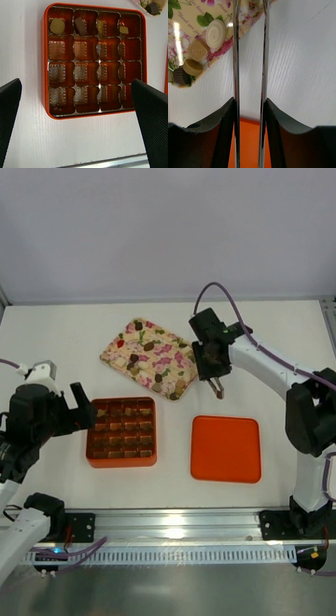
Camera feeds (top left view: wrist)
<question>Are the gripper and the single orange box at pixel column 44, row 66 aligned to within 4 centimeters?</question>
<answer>no</answer>
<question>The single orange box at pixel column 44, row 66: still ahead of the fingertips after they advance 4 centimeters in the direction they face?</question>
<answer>yes</answer>
